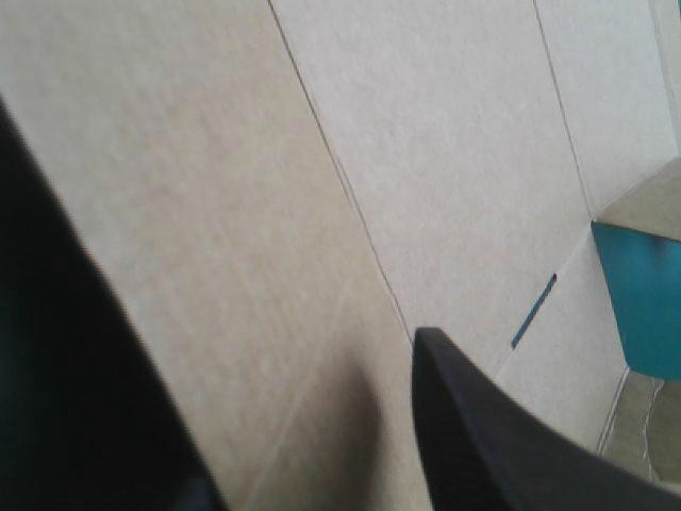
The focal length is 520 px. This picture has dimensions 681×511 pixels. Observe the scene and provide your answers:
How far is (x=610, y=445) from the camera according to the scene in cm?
27.1

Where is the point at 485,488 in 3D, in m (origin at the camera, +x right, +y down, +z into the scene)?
(0.019, 0.033, 0.067)

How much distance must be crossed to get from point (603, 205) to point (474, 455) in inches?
9.83

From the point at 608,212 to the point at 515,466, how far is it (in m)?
0.252

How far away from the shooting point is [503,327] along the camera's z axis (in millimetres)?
205

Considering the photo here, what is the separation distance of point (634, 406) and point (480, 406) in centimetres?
25.8

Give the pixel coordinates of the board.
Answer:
(318,159)

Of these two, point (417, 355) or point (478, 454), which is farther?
point (417, 355)

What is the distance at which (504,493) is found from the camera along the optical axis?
60mm

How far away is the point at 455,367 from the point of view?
3.77 inches

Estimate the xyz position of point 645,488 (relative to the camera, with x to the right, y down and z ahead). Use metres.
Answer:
(0.035, 0.030, 0.061)

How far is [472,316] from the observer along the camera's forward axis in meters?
0.190

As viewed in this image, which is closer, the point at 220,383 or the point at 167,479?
the point at 167,479

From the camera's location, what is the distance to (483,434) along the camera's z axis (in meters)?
0.075

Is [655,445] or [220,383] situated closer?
[220,383]

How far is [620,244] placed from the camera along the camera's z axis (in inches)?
10.76

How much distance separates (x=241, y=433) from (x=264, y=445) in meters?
0.016

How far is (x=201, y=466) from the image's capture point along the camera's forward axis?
0.070 metres
